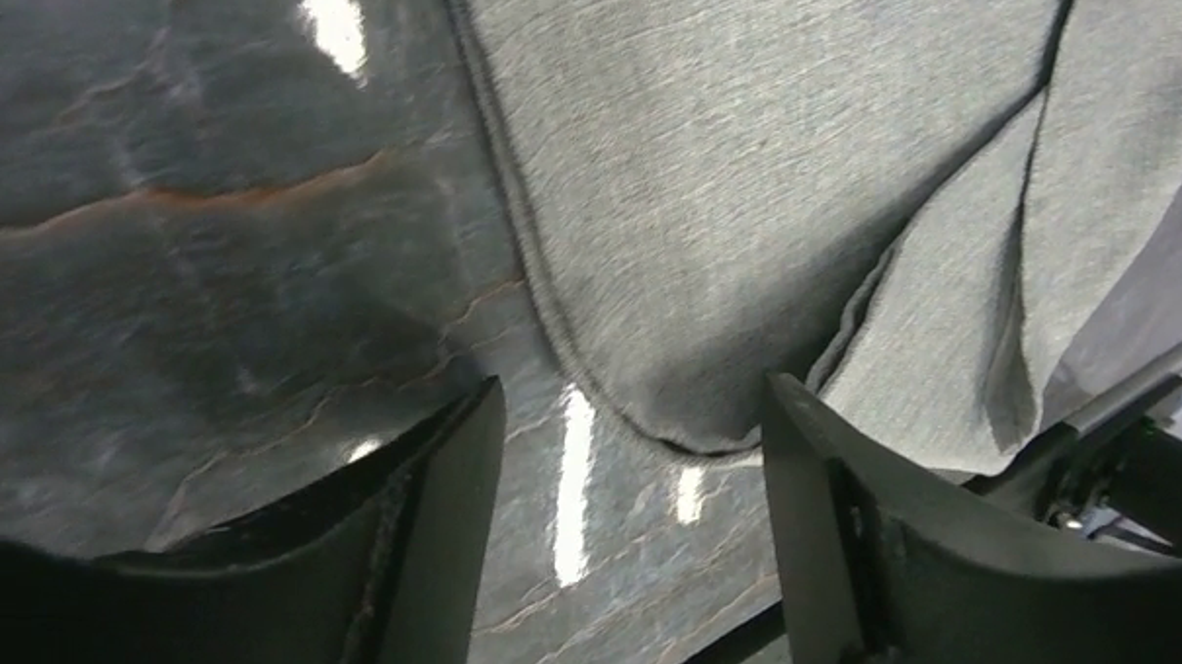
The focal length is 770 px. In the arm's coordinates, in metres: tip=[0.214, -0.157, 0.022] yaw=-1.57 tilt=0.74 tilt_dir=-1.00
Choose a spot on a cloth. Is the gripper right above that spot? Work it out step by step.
Cloth: pixel (749, 38)
Going straight down, the gripper lands at: (575, 351)
Error right in the picture ≈ 0.042 m
Error up in the picture ≈ 0.059 m
Picture right, in the arm's axes = (cos(yaw), sin(yaw)) = (cos(-1.57), sin(-1.57)) = (0.001, -1.000)
Picture up, in the arm's axes = (-sin(yaw), cos(yaw)) = (1.000, 0.001)
Move = error right × picture right + error up × picture up = 0.042 × (0.001, -1.000) + 0.059 × (1.000, 0.001) = (0.059, -0.042) m
Target = tip + move = (0.214, -0.157) + (0.059, -0.042) = (0.273, -0.199) m
Distance to move = √(0.059² + (-0.042)²) = 0.072 m
Lined up (within 0.02 m)? 0.072 ≥ 0.02, so no
